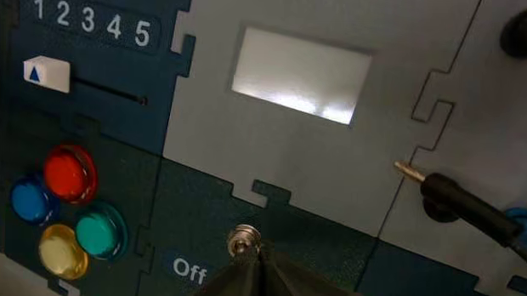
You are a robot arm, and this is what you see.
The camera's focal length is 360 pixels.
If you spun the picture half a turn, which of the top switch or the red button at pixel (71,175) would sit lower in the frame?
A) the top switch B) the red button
A) the top switch
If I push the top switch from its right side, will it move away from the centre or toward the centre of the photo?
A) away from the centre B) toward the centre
A) away from the centre
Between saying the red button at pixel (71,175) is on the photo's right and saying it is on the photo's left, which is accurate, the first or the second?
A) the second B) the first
A) the second
